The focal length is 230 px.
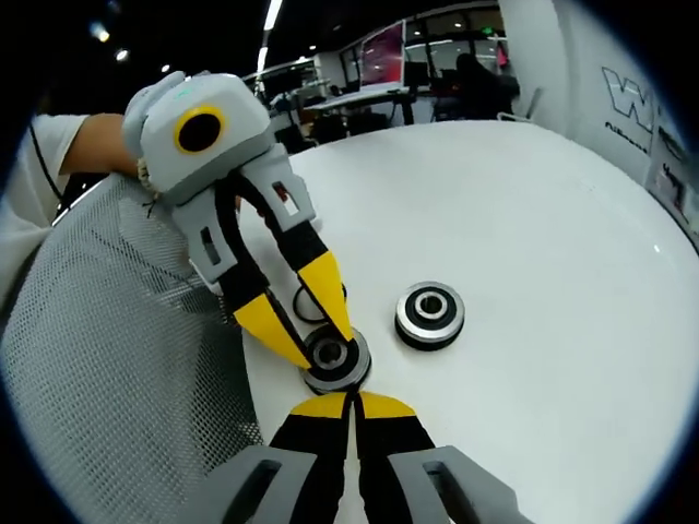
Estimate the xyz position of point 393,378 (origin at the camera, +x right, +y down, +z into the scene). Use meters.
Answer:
(0.024, 0.058, 0.124)

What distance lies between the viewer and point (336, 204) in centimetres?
27.0

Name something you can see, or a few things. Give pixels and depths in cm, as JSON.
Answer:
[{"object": "metal wheel", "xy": [335, 359], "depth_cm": 12.0}]

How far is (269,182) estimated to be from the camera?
0.12 meters

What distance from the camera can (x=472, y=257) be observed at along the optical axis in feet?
0.57

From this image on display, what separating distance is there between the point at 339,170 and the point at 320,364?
319mm

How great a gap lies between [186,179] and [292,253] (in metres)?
0.08

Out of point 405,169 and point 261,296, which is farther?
point 405,169

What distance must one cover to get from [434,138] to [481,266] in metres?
0.40

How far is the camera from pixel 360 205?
256 millimetres

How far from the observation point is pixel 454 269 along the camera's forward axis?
0.17m

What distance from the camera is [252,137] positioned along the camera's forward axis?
0.10 m

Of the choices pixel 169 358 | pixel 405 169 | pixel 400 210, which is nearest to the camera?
pixel 169 358

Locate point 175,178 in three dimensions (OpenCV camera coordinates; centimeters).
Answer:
(-9.5, -5.3, 8.9)

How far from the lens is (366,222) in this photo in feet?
0.76

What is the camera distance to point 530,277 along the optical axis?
5.73 inches

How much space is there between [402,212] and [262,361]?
19.2cm

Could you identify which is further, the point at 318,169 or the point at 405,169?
the point at 318,169
